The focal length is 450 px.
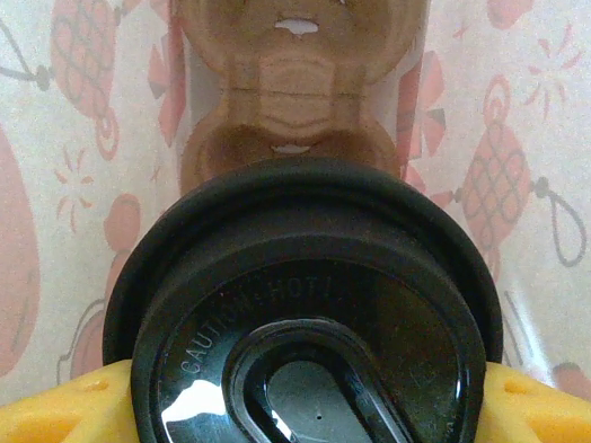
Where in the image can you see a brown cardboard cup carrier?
(297, 71)

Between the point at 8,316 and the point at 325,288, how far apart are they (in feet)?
0.21

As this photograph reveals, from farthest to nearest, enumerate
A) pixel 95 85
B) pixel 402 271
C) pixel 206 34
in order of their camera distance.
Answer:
pixel 206 34
pixel 95 85
pixel 402 271

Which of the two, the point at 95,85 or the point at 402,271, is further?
the point at 95,85

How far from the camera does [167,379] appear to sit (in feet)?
0.26

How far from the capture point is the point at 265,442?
0.08 metres

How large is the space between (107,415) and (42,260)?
45 mm

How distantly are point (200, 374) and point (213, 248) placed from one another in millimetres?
23

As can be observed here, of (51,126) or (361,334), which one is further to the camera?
(51,126)

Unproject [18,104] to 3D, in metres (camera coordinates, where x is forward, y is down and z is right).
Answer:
(0.088, -0.023, -0.055)

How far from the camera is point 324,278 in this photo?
7.5 centimetres

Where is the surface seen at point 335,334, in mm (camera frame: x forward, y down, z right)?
(76, 19, 7)

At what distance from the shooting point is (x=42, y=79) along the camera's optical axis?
0.313 ft

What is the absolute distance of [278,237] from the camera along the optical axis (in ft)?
0.24

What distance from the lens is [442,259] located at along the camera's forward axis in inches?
3.55

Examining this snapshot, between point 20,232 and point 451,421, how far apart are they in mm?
93

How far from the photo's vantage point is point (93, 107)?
12.3cm

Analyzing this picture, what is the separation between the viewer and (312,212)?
0.264 feet
